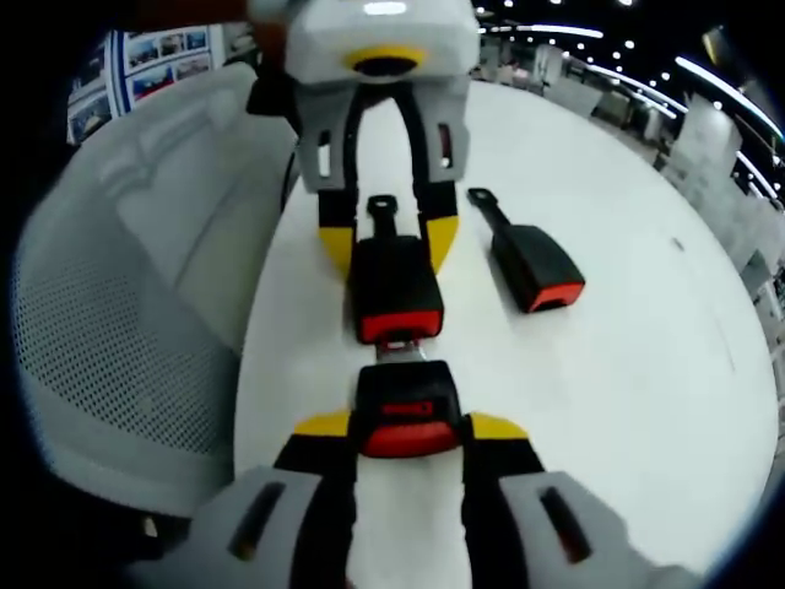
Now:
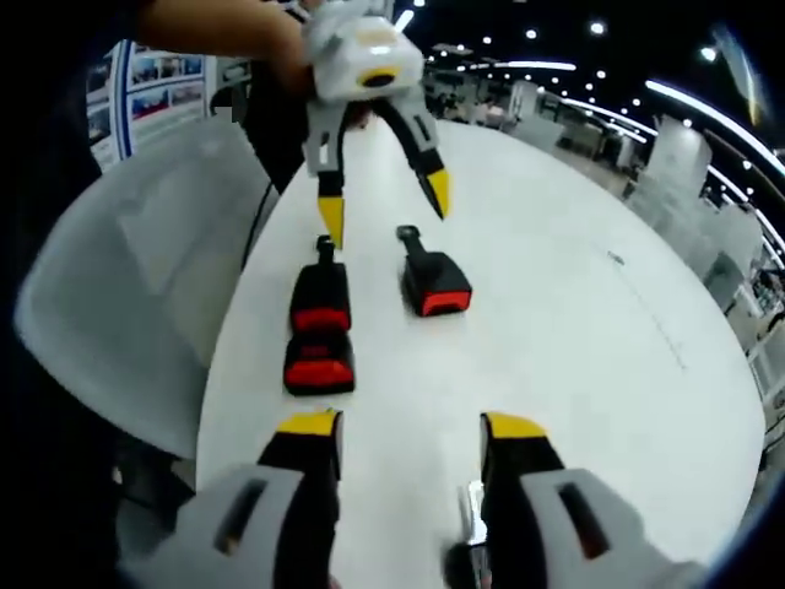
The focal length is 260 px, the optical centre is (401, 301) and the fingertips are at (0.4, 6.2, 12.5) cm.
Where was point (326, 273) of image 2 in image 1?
[392, 252]
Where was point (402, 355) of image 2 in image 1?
[514, 366]
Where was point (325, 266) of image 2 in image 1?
[387, 242]
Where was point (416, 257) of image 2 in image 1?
[511, 231]
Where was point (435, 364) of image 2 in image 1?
[549, 379]
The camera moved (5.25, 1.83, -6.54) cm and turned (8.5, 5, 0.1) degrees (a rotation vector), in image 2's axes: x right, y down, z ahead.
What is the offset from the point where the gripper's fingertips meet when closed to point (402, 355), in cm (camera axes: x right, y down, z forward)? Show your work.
Match in image 1: (514, 366)
Lens distortion: small
Without the rotation = (514, 366) rotated by (-8.5, -5, -0.1) degrees = (493, 406)
Disparity in x = 493 − 402 = 91 px
Pixels from centre = 493 − 401 = 92 px
Depth = (focal length × move right − pixels from centre × move ahead) ÷ disparity = (260 × 5.25 − 92 × (-6.54)) ÷ 91 = (1365 − (-601.68)) ÷ 91 = 1966.68 ÷ 91 = 21.6 cm
Right of the camera = (x − centre x) × depth ÷ focal length = (402 − 401) × 21.6 ÷ 260 = 0.1 cm
Down from the camera = (y − centre y) × depth ÷ focal length = (355 − 301) × 21.6 ÷ 260 = 4.5 cm
Offset = (right, down, depth) − fingertips = (0.1, 4.5, 21.6) − (0.4, 6.2, 12.5) = (-0.3, -1.7, 9.1) cm
Between the fingers? no
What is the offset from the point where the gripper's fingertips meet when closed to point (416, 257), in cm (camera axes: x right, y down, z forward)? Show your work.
Match in image 1: (511, 231)
Lens distortion: too large to triangulate
Estimated depth ≈ 25.9 cm
Right of the camera = (x − centre x) × depth ÷ focal length = (416 − 401) × 25.9 ÷ 260 = 1.5 cm
Down from the camera = (y − centre y) × depth ÷ focal length = (257 − 301) × 25.9 ÷ 260 = -4.4 cm
Offset = (right, down, depth) − fingertips = (1.5, -4.4, 25.9) − (0.4, 6.2, 12.5) = (1.1, -10.6, 13.4) cm
Between the fingers? no
